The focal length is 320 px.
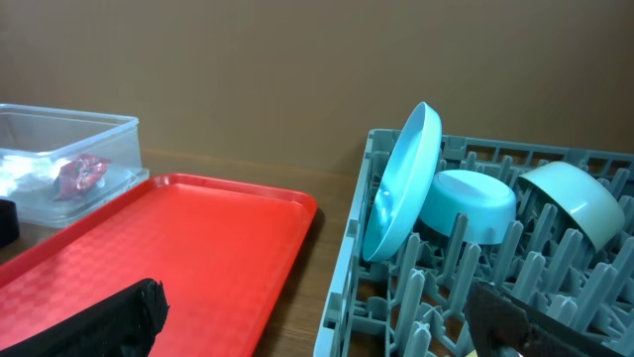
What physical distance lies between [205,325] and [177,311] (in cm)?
3.5

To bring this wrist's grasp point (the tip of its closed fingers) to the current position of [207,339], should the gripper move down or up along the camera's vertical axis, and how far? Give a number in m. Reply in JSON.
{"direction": "down", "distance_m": 0.112}

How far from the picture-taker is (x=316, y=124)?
61.3cm

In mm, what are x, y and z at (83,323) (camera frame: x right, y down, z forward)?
(-46, 29, 64)

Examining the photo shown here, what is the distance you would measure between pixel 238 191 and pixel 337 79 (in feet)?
0.860

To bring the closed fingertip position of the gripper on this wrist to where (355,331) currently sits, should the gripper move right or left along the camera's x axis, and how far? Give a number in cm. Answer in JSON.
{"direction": "right", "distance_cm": 4.0}

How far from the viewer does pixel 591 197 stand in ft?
1.115

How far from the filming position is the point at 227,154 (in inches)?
26.93

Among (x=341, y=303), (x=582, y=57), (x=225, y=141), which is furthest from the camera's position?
(x=225, y=141)

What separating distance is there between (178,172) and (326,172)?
0.286 meters

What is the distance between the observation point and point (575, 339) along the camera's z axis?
6.1 cm

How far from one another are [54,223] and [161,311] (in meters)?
0.464

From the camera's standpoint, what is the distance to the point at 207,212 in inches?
19.06

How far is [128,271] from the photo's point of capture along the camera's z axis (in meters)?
0.366

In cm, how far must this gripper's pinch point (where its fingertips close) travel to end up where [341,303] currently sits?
13.1

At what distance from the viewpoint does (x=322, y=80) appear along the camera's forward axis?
57.8cm

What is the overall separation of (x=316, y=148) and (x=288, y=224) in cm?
21.3

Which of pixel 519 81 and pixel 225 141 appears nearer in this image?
pixel 519 81

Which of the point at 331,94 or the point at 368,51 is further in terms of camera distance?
the point at 331,94

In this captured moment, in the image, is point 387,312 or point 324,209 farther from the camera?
point 324,209

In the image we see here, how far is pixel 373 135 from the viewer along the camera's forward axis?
55.8cm

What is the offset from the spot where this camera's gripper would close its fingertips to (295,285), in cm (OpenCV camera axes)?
(-2.0, 8.5, 26.4)

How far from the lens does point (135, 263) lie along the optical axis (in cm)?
37.8

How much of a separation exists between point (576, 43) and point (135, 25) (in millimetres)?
757

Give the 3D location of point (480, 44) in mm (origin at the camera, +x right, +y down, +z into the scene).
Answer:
(262, -209, 500)

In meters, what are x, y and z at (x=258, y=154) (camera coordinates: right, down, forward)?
(-0.115, -0.049, 0.667)

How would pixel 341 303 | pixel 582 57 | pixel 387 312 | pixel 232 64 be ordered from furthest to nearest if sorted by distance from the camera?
pixel 232 64 > pixel 582 57 > pixel 387 312 > pixel 341 303
